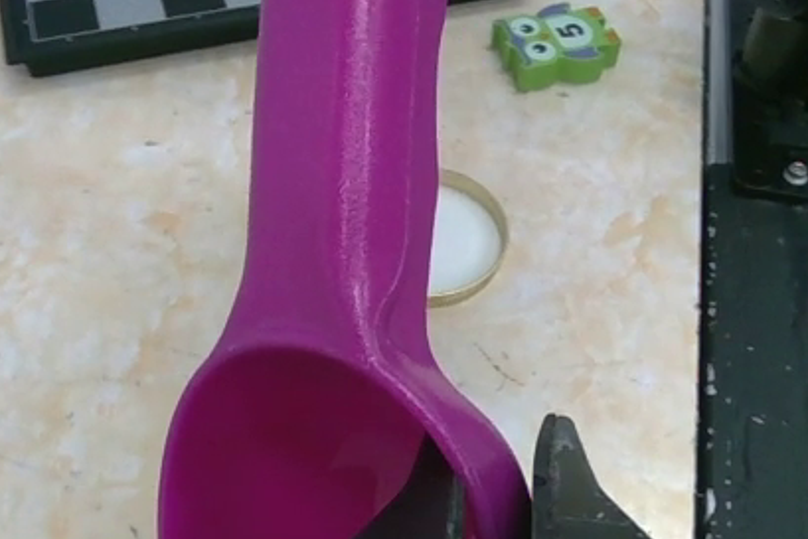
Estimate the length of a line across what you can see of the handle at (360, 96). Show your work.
Actual size ≈ 2.6 cm
Edge pixels: (258, 87), (435, 103)
Apparent size = √((435 - 258)² + (103 - 87)²) = 178 px
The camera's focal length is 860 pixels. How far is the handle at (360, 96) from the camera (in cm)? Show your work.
Depth = focal length × actual size / apparent size = 860 × 2.6 / 178 = 12.6 cm
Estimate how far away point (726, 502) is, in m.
0.377
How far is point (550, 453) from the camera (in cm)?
12.3
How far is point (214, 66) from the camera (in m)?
0.501
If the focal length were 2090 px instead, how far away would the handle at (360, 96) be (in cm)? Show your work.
Depth = focal length × actual size / apparent size = 2090 × 2.6 / 178 = 30.5 cm
